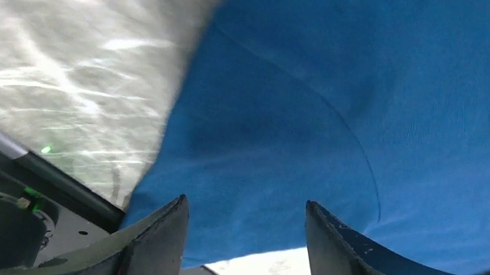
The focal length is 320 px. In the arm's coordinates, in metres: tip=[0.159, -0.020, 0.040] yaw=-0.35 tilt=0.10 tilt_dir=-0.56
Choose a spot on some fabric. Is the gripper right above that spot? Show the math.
Fabric: at (358, 93)
Spot straight below the gripper: (242, 150)
Offset right in the image: about 0.055 m
Offset up in the image: about 0.035 m
Image right, in the arm's axes = (cos(yaw), sin(yaw)) = (cos(-0.35), sin(-0.35)) = (0.939, -0.343)
Image up, in the arm's axes = (-sin(yaw), cos(yaw)) = (0.343, 0.939)
Move = offset right * image right + offset up * image up = 0.055 * (0.939, -0.343) + 0.035 * (0.343, 0.939) = (0.064, 0.014) m
New position = tip + move = (0.159, -0.020) + (0.064, 0.014) = (0.223, -0.006) m
Length of the move = sqrt(0.064^2 + 0.014^2) = 0.066 m
Lined up (within 0.02 m)? 0.066 >= 0.02, so no
